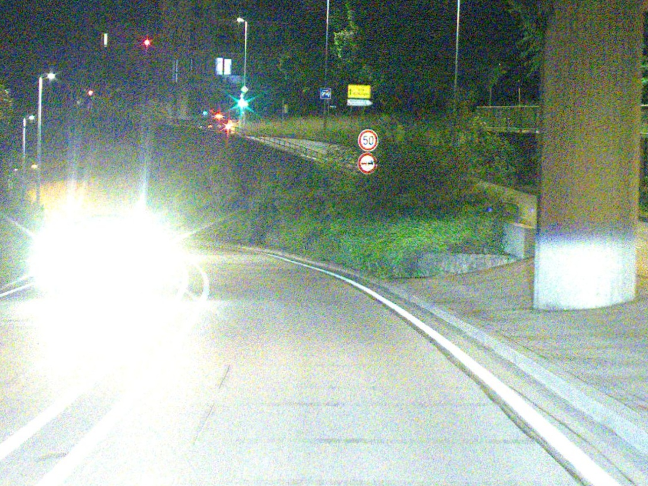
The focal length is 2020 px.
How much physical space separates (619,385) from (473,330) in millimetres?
9675

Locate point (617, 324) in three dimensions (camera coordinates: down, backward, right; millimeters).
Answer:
(950, -23708, 3447)

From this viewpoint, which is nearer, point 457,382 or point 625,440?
point 625,440

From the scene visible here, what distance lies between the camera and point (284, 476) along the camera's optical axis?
11714 millimetres

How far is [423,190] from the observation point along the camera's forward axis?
46954 millimetres

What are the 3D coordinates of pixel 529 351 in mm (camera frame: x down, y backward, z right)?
(1081, -20316, 2067)

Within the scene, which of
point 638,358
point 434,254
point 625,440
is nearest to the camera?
point 625,440

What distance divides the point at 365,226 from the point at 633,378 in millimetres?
38671

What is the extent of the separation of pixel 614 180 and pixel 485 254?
14582mm

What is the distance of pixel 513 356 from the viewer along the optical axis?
21025 mm

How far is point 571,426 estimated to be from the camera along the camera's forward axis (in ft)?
47.4

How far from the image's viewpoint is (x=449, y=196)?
1774 inches

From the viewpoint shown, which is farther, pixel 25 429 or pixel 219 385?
pixel 219 385

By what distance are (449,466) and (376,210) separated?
4267 centimetres

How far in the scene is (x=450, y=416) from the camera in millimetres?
15184

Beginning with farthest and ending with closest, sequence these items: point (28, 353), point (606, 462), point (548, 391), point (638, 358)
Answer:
point (28, 353)
point (638, 358)
point (548, 391)
point (606, 462)

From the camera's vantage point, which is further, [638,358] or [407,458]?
[638,358]

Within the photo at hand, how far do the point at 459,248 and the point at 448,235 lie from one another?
0.73m

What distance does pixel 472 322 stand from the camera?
26.4 m

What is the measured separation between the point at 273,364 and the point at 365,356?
4.54ft

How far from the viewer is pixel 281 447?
13.1 meters

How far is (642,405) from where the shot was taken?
1460cm

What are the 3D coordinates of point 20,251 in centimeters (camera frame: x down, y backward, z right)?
(18, -4478, -669)
